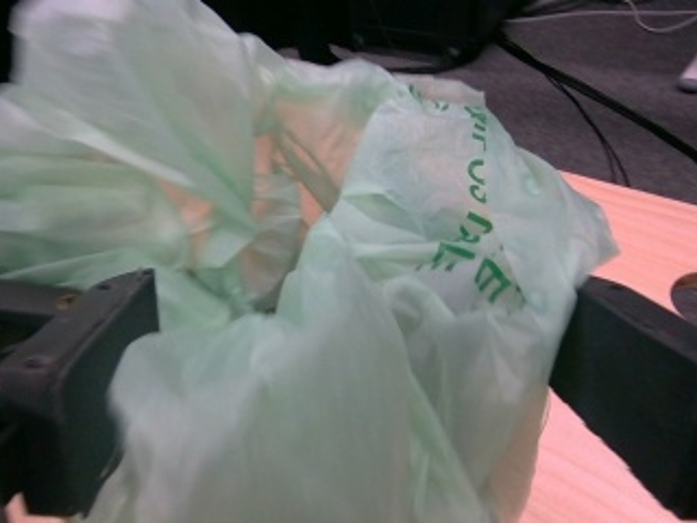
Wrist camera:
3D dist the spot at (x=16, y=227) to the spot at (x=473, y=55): 179.4 centimetres
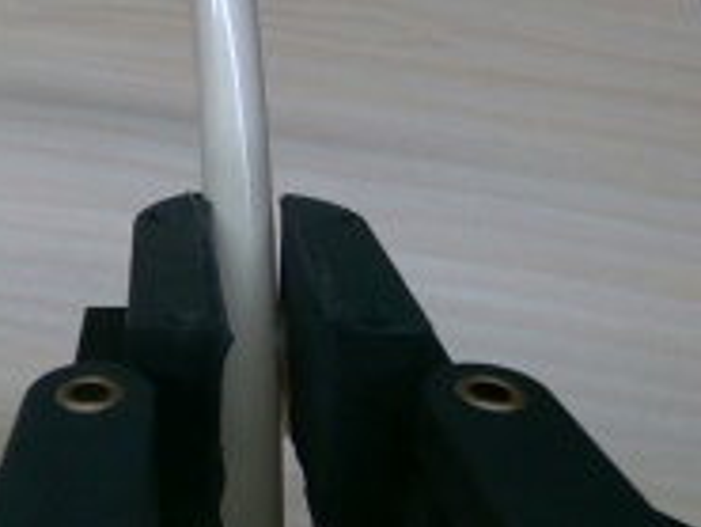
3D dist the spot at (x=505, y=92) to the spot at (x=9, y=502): 24.7 centimetres
